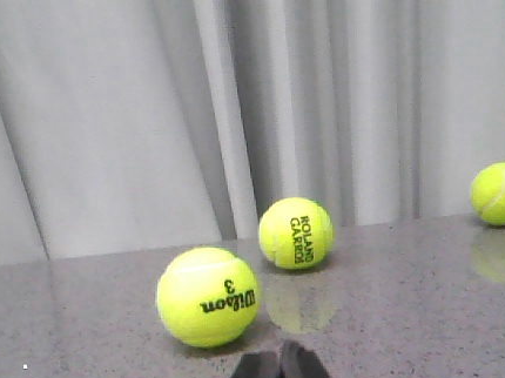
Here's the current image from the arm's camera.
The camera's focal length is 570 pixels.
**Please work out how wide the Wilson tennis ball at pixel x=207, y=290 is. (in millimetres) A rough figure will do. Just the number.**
64

